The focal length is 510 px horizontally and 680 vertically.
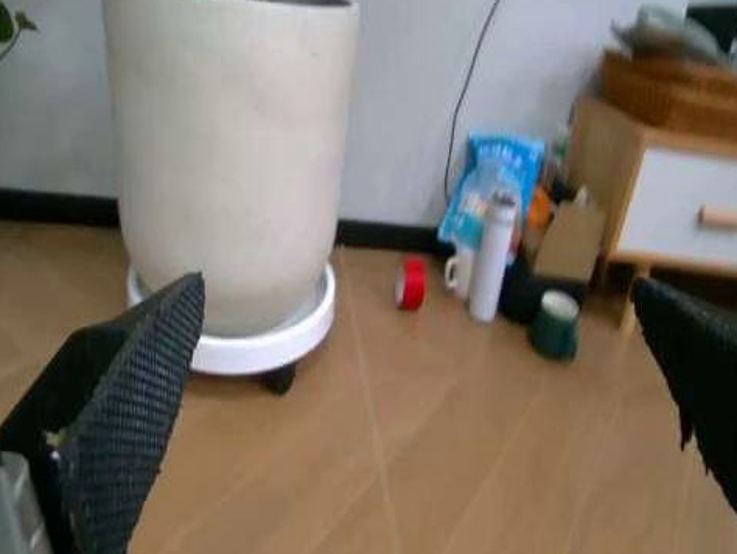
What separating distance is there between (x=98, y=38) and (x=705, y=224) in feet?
4.668

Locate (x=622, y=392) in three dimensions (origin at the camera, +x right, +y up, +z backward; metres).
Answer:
(0.559, -0.191, -1.093)

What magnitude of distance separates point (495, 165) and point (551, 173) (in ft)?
0.541

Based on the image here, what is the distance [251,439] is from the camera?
83.4cm

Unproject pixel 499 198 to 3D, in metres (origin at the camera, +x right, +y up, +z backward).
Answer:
(0.298, 0.133, -1.132)

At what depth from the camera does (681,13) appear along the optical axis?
1.311 m

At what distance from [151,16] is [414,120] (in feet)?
2.497

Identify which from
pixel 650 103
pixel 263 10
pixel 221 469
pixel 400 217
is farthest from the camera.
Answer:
pixel 400 217

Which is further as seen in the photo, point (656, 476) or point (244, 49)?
point (656, 476)

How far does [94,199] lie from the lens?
123.1 cm

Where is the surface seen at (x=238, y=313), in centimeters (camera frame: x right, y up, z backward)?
(-21.1, -4.5, -81.8)

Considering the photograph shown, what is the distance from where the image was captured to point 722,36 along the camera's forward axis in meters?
1.097

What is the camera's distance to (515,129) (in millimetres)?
1353

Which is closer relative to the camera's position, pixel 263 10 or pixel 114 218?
pixel 263 10

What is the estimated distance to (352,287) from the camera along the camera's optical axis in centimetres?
122.8

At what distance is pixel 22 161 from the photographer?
118.3 cm

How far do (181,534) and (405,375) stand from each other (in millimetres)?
481

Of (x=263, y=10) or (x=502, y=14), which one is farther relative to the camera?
(x=502, y=14)

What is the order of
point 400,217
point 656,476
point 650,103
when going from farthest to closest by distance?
point 400,217 > point 650,103 > point 656,476

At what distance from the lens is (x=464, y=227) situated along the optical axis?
4.082 ft

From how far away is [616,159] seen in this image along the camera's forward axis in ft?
3.794

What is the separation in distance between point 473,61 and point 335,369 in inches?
27.40

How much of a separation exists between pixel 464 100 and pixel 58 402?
4.306ft
